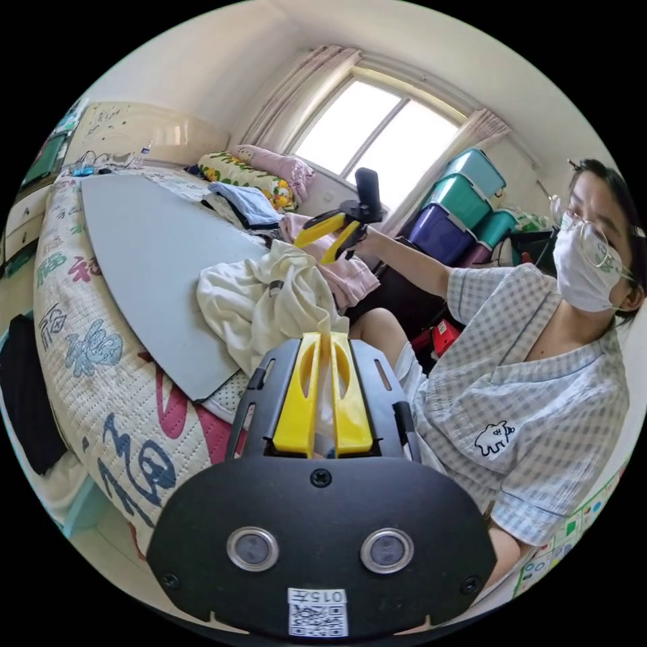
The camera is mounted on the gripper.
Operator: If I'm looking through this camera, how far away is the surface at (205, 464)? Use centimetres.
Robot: around 12.0cm
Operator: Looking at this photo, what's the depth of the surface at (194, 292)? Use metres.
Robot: around 0.244m
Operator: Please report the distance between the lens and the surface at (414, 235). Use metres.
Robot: around 1.134m
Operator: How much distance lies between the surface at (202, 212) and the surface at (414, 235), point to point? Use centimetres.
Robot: around 124.2cm
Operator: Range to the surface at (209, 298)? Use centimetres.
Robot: around 22.6cm
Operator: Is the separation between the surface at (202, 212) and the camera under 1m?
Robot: yes
